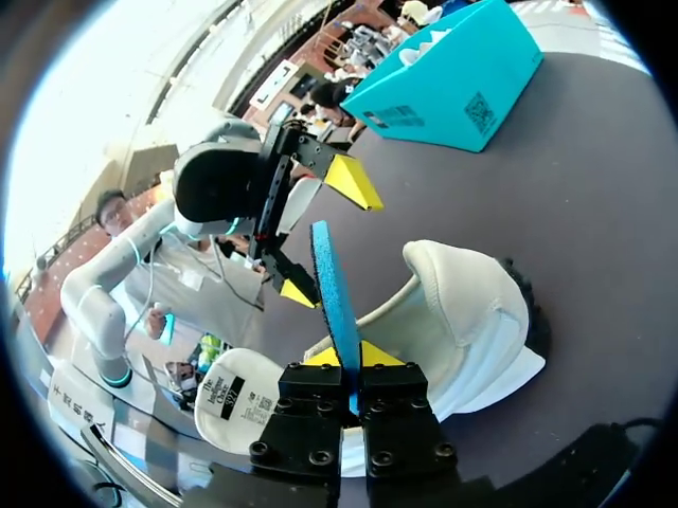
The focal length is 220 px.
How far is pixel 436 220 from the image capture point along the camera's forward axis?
254 millimetres

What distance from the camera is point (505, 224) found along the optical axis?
6.83 inches

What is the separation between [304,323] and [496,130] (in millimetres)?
457

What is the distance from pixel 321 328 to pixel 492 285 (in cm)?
31.6

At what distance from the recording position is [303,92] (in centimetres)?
515.1

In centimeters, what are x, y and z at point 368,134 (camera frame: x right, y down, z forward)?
(4.7, -40.9, 64.5)

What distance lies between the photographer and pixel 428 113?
0.236 m

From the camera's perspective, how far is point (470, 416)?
12.5 centimetres

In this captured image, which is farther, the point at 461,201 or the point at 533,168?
the point at 461,201

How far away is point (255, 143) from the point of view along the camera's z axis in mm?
190

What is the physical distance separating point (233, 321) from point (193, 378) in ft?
4.990

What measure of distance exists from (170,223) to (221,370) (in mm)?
612

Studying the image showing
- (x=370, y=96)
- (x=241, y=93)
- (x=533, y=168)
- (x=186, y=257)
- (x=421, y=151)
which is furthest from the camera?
(x=241, y=93)

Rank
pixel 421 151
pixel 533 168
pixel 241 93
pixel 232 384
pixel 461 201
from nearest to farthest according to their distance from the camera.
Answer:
pixel 232 384
pixel 533 168
pixel 461 201
pixel 421 151
pixel 241 93

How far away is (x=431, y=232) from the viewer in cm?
25.4

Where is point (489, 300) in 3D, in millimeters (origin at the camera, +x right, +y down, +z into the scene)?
(57, 17, 80)

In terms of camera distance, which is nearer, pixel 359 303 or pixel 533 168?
pixel 533 168

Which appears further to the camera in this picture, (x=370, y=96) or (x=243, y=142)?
(x=370, y=96)

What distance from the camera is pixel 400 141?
427 millimetres

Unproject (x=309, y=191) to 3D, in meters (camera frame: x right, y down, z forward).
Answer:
(-0.267, -0.422, 1.294)

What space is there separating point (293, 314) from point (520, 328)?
0.453 metres

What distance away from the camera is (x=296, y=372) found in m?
0.072

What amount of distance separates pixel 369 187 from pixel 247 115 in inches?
296.44
